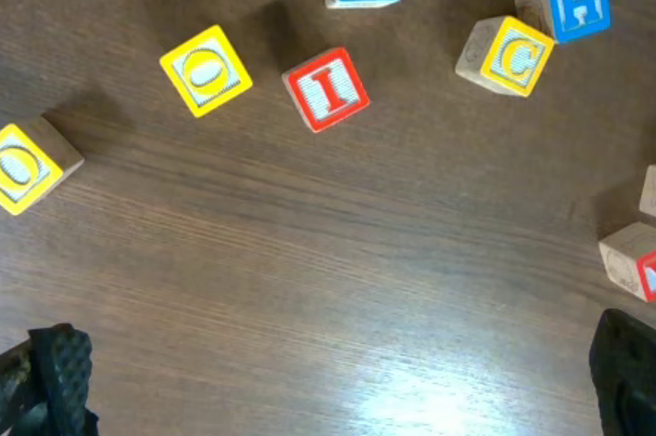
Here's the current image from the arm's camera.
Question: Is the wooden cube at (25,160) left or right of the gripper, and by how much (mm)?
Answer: 129 mm left

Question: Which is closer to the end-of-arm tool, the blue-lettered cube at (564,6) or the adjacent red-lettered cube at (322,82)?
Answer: the adjacent red-lettered cube

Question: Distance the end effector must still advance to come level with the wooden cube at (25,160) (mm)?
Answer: 119 mm

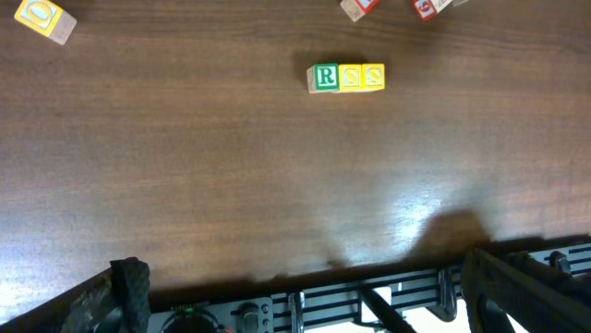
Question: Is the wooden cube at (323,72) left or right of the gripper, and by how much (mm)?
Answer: 33 mm right

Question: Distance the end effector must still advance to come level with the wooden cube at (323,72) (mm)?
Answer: 296 mm

